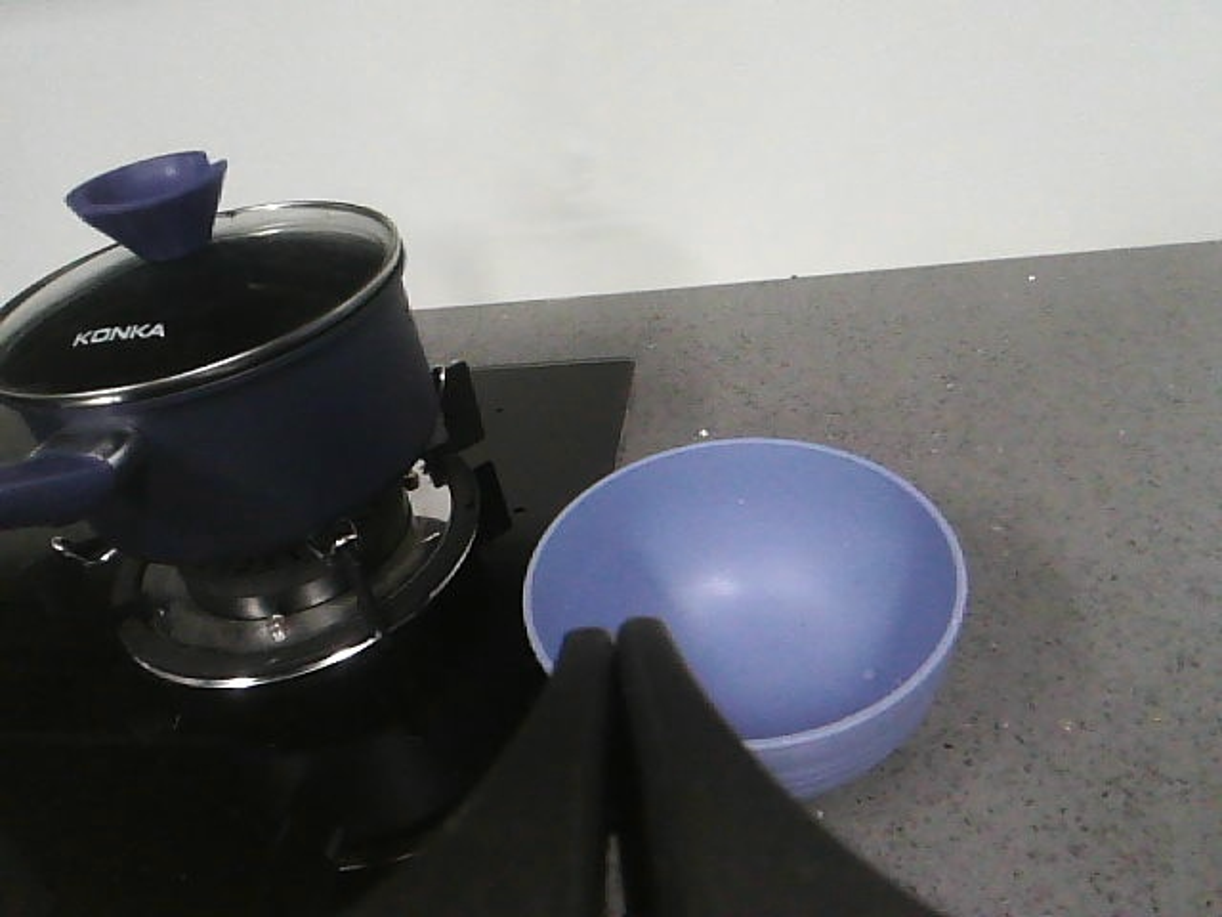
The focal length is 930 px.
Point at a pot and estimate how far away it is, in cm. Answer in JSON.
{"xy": [222, 390], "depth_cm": 33.7}
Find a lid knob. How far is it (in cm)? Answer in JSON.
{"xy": [155, 205], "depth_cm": 37.1}
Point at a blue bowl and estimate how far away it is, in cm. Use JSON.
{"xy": [804, 577], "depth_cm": 38.0}
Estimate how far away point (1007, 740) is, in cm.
33.4
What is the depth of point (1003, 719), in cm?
34.1
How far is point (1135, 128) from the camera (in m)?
0.573
